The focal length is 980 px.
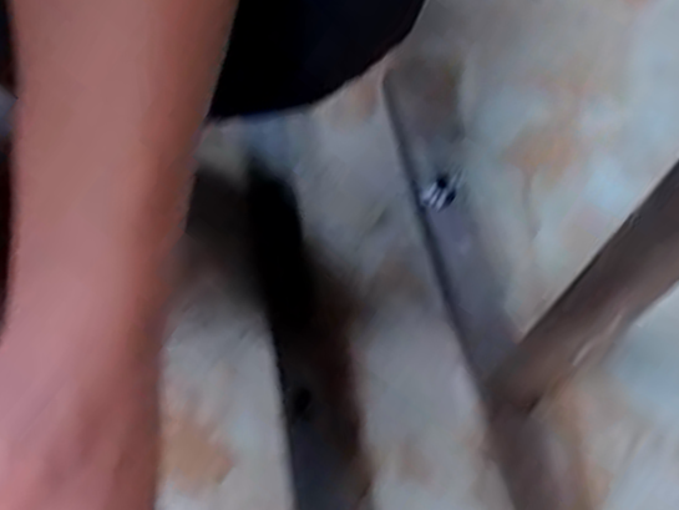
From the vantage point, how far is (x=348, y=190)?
667mm

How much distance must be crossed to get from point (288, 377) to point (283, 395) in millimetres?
12

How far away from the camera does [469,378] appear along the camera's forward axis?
0.62m

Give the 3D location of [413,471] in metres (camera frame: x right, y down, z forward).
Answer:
(0.044, 0.131, 0.599)

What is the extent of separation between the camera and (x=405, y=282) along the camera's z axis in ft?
2.09

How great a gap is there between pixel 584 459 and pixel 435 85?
10.49 inches

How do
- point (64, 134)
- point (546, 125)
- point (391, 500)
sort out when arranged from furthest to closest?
1. point (546, 125)
2. point (391, 500)
3. point (64, 134)

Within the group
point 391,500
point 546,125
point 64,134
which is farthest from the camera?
point 546,125

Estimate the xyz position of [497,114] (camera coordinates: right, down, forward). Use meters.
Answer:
(0.107, -0.096, 0.664)

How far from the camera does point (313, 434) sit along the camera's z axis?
1.979 ft

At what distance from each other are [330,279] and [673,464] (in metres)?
0.24

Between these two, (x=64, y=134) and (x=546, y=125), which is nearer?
(x=64, y=134)

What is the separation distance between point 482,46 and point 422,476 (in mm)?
313

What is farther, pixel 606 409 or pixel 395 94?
pixel 395 94

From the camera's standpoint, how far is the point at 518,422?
60.2cm

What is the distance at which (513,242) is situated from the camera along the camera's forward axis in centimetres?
64.2

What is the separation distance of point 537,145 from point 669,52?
0.14 metres

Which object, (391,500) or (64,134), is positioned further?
(391,500)

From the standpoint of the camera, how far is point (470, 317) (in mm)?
630

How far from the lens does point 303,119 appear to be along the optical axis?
687 mm

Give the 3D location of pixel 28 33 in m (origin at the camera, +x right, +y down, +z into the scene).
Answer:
(-0.095, -0.068, 0.295)

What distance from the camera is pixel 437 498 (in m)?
0.59
